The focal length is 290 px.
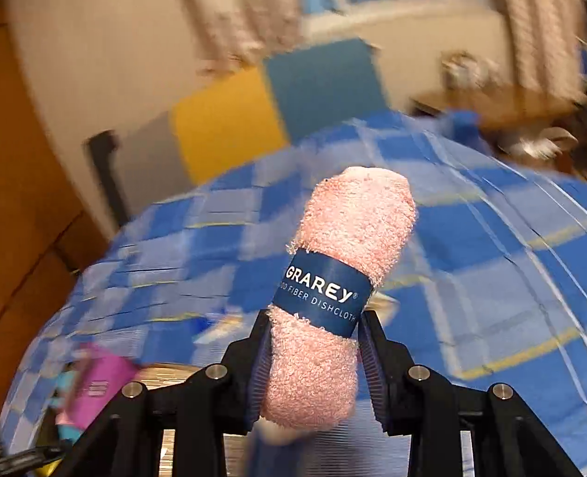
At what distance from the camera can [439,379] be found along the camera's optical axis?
0.07 m

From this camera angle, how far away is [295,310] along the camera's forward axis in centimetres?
10.7

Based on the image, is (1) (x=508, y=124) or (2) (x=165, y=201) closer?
(1) (x=508, y=124)

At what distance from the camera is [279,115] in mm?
902

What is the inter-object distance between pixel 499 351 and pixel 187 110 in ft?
3.66

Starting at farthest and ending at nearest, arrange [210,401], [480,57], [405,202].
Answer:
[480,57] > [405,202] > [210,401]

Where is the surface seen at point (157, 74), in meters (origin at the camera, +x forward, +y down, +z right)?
(1.026, -0.728, -0.624)

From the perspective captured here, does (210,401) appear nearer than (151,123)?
Yes

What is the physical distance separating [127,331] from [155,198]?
0.69 meters

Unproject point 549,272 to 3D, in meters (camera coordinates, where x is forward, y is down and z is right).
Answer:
(0.268, 0.044, 0.342)

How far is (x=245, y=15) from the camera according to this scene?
84.4 centimetres

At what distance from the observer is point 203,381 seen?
0.238 feet

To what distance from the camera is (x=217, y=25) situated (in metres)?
0.86

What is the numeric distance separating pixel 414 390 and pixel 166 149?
1.12m

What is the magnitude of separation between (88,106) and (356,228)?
1600 millimetres

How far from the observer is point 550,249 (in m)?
0.29

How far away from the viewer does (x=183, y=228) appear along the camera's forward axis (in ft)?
2.41

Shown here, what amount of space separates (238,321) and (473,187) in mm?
480

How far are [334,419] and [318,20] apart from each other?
4.469 feet

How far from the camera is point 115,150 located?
3.500 feet

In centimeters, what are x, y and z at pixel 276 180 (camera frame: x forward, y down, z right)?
(80.4, -16.4, -4.9)

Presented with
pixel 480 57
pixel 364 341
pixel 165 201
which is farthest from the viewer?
pixel 480 57
